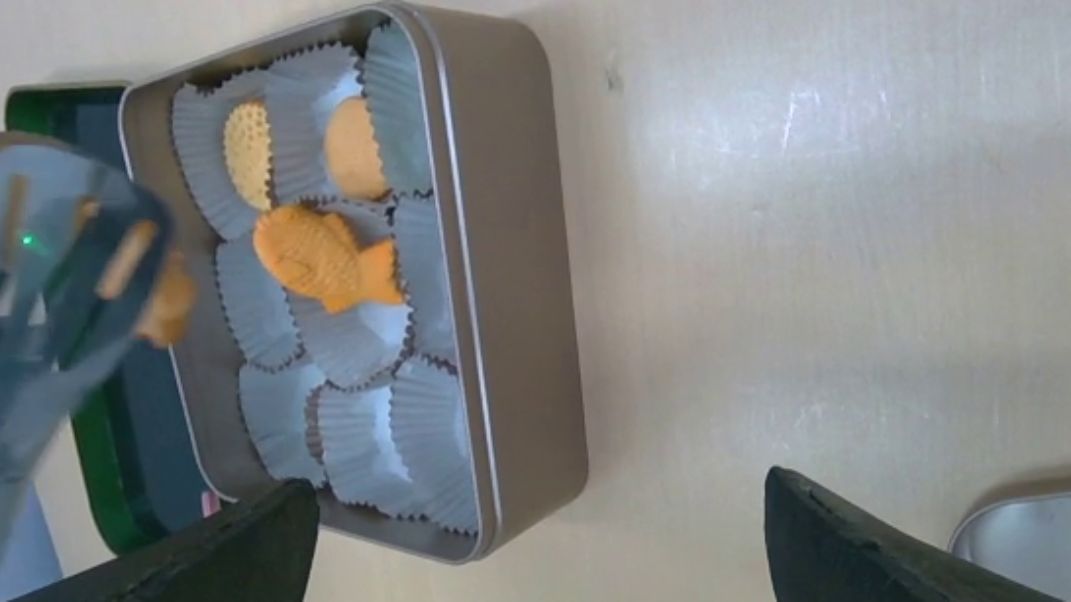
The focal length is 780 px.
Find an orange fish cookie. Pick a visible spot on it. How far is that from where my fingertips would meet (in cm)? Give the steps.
Where the fingertips would meet: pixel (537, 492), depth ~ 14.9 cm
Orange fish cookie: pixel (306, 248), depth ~ 30.2 cm
Forward = object depth - fingertip depth = 30.2 - 14.9 = 15.3 cm
Right of the fingertips ~ -9.6 cm
Down from the fingertips ~ -7.5 cm
Total distance = sqrt(forward**2 + right**2 + down**2) = sqrt(15.3**2 + (-9.6)**2 + (-7.5)**2) = 19.6 cm
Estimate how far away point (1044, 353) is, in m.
0.196
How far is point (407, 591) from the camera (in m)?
0.390
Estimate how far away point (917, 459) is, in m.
0.222
